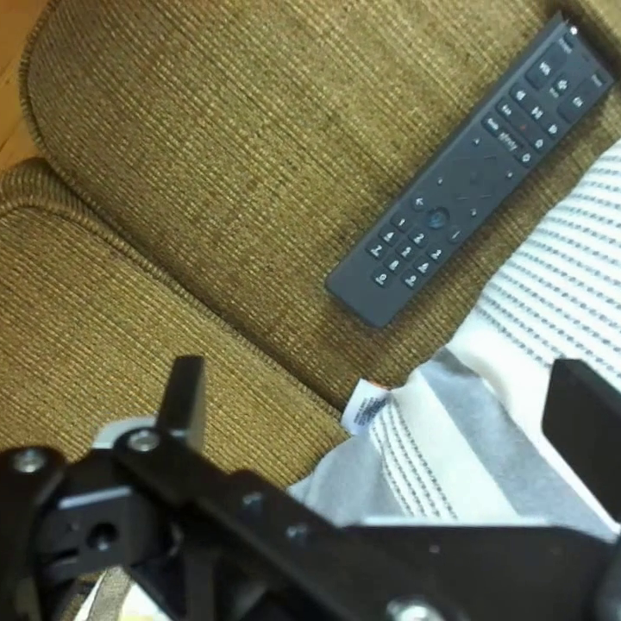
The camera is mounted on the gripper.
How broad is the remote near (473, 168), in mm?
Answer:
approximately 43 mm
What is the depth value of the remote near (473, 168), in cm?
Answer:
approximately 32.4 cm
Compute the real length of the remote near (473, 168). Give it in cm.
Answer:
approximately 17.6 cm
